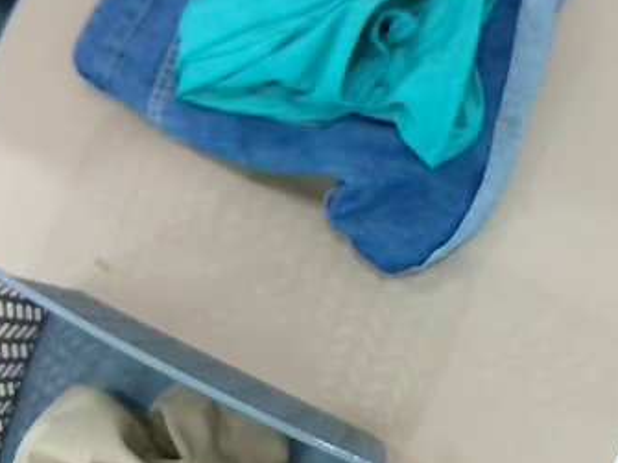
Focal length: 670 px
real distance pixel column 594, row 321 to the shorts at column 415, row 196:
159 millimeters
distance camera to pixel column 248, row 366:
474 millimeters
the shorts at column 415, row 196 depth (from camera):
419 millimeters
